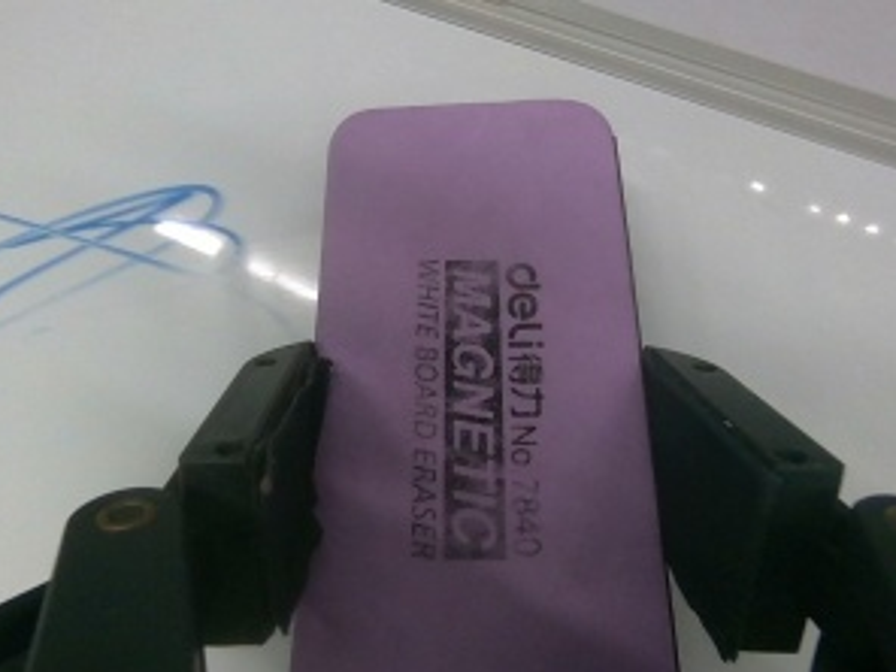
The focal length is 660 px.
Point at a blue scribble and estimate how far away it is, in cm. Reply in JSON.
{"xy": [89, 234], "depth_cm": 14.3}
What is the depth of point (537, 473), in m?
0.083
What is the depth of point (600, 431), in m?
0.084
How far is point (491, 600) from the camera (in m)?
0.079
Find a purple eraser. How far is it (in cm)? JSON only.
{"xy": [485, 609], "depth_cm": 7.9}
